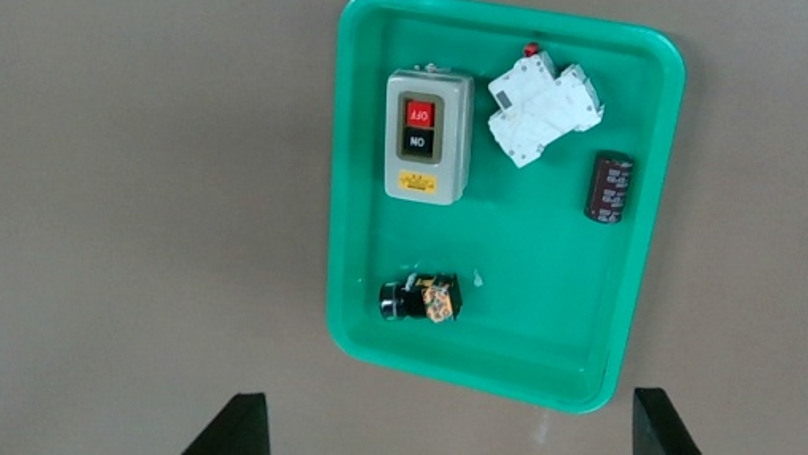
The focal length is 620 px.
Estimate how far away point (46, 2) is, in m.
0.558
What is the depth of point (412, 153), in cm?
46.5
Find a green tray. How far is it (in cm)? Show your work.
Location: (539, 336)
Edge pixels: (333, 176), (652, 226)
Span in the image = √((652 - 333)² + (226 - 176)²) = 323 px
Physical span ≈ 26.0 cm
Depth = focal length · physical span / span in the image = 620 · 26.0 / 323 = 49.9 cm
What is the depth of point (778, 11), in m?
0.428
